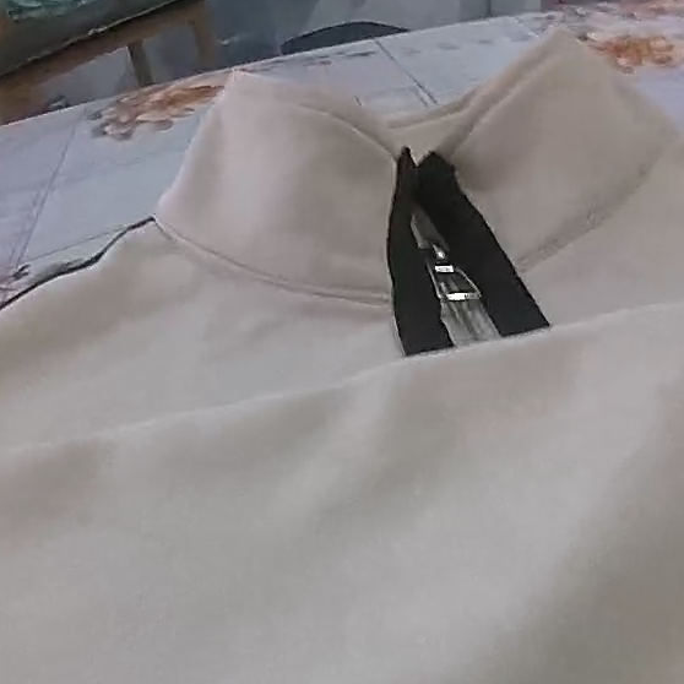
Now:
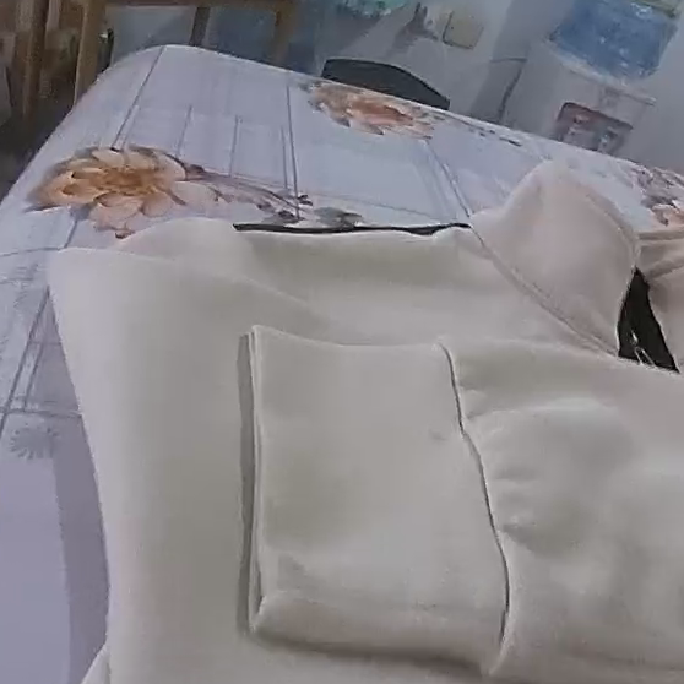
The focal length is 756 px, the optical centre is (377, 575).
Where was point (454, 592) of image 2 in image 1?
out of view
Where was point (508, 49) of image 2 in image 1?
out of view
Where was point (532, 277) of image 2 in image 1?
[232, 249]
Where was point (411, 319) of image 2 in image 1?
[62, 399]
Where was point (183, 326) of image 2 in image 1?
out of view
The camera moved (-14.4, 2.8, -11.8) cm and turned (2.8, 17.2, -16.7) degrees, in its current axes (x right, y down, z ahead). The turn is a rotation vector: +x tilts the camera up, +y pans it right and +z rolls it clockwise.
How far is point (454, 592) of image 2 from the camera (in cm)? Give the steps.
Same point in image 1: out of view, so can't triangulate
Depth ≈ 19.2 cm
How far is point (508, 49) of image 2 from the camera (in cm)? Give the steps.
Same point in image 1: out of view, so can't triangulate
Depth ≈ 157.7 cm
